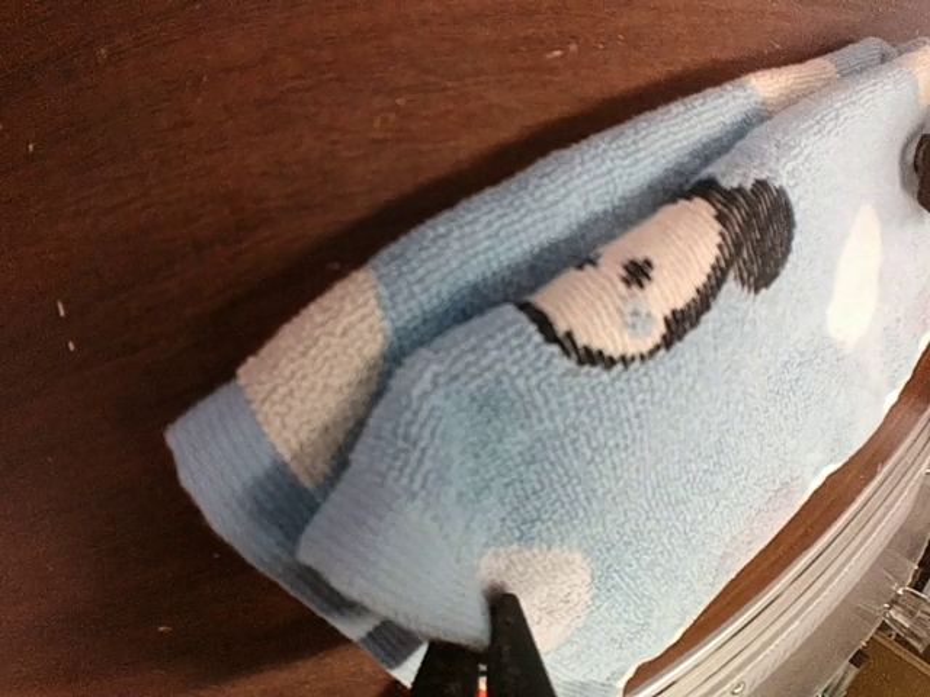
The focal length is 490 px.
| the cloth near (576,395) offset above or below gripper aim (wrist camera) (millimeters) | up: 50 |
| jaw tips to the cloth forward along the gripper's pointing direction (millimeters) | 6 |
| L/R of the cloth w.r.t. gripper | right |
